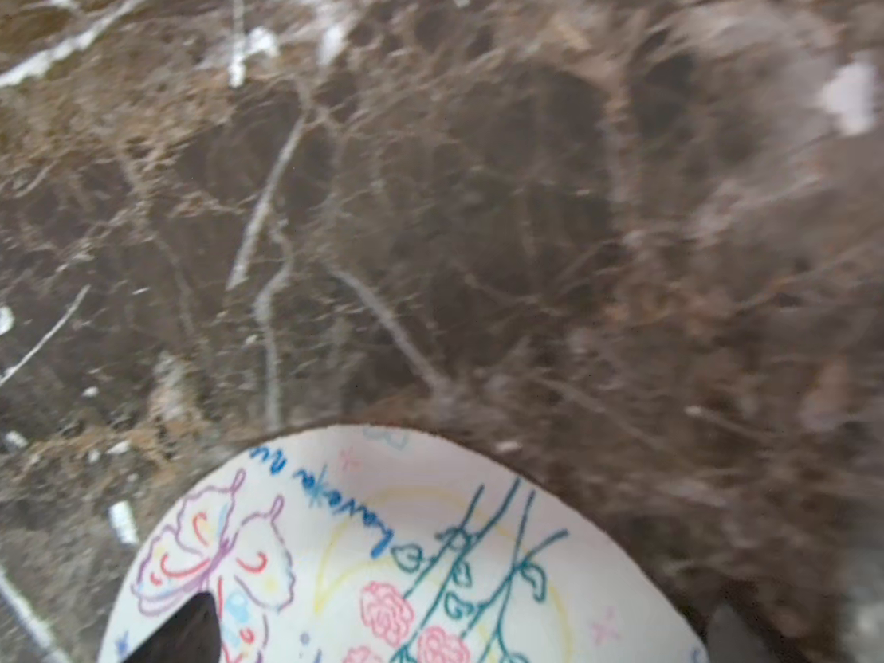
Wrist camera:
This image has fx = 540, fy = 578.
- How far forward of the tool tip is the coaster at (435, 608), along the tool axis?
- 1.0 centimeters.
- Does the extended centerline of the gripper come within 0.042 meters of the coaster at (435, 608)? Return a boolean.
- true
